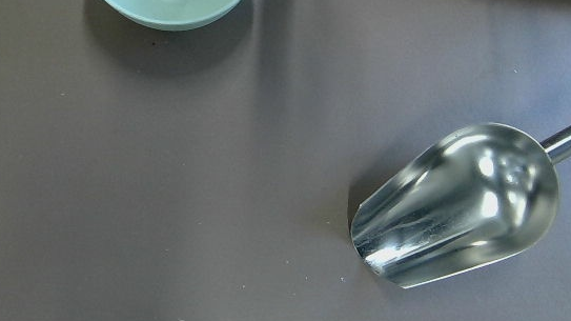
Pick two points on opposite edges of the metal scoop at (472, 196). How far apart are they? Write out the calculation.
Real span: about 15.4 cm
Edge pixels: (351, 237), (555, 169)
Span in pixels = sqrt((555 - 351)^2 + (237 - 169)^2) = 215 px
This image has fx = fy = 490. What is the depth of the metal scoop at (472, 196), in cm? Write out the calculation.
Depth = focal length * real span / span in pixels = 490 * 15.4 / 215 = 35.1 cm
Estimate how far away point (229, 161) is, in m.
0.382
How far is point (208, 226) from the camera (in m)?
0.373
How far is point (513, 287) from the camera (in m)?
0.381
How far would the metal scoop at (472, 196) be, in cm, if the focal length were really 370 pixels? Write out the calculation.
Depth = focal length * real span / span in pixels = 370 * 15.4 / 215 = 26.5 cm
